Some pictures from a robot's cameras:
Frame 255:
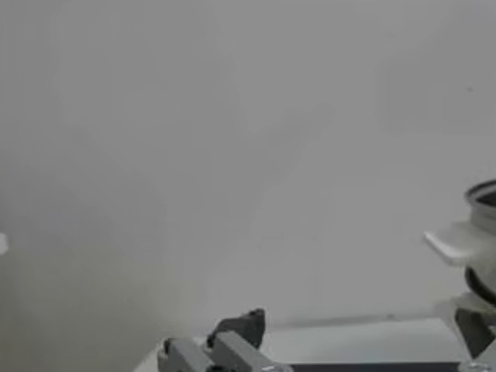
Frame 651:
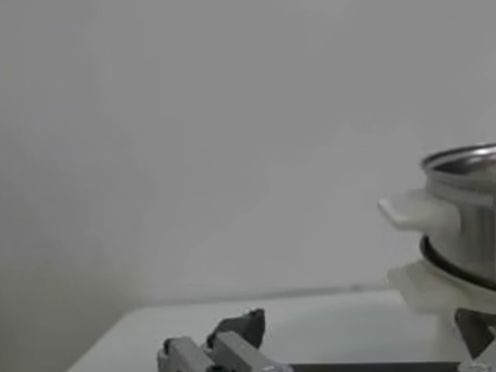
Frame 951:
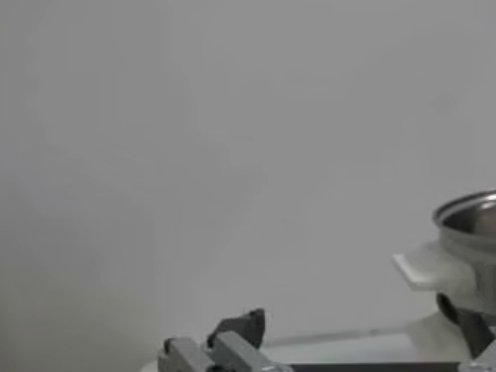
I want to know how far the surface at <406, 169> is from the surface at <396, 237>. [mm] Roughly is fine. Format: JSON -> {"value_mm": 100}
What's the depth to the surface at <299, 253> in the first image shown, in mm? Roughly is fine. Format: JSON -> {"value_mm": 722}
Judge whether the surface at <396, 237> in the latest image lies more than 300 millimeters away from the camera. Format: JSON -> {"value": true}
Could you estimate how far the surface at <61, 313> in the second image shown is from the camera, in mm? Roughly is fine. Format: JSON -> {"value_mm": 814}
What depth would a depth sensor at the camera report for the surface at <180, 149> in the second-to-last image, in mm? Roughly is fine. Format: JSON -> {"value_mm": 729}
